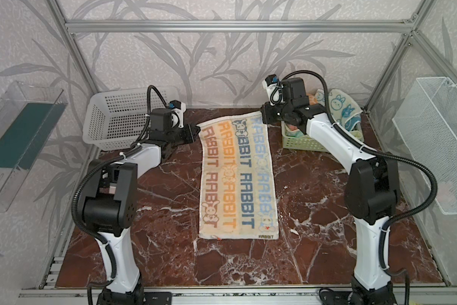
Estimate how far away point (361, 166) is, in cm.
55.2
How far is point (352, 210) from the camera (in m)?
0.597
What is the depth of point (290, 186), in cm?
100.3
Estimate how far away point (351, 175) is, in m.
0.567
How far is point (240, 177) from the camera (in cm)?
102.1
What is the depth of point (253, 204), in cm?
95.1
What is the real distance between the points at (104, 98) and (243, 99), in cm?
59.6
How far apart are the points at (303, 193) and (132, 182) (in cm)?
64.5
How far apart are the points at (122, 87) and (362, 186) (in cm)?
101.1
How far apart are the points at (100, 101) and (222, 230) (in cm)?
73.4
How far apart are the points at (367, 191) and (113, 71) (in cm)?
101.0
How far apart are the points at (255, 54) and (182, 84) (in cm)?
33.6
